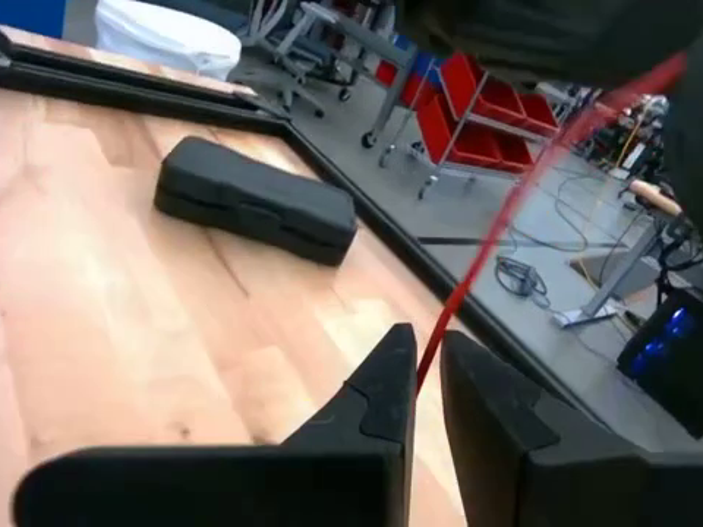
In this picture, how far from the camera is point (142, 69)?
23.2 in
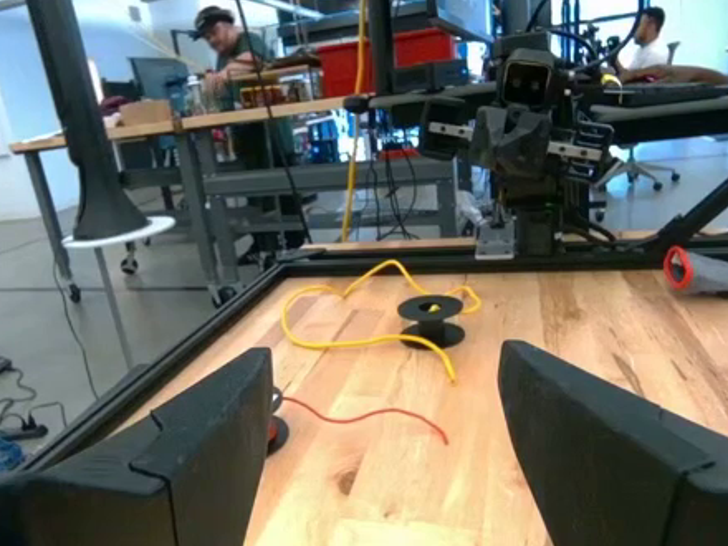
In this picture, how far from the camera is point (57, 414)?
75.6 in
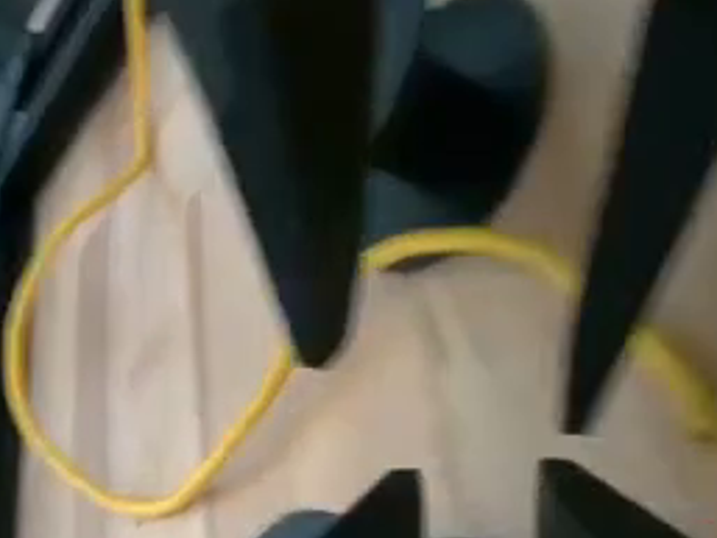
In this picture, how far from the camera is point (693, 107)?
3.6 in
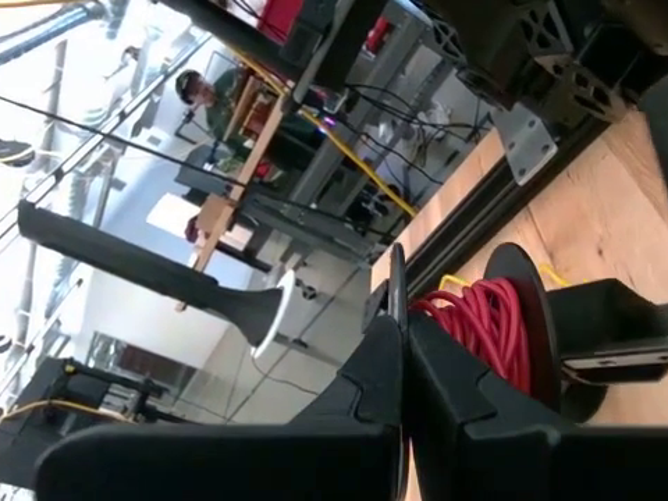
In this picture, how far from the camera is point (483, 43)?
13.3 in
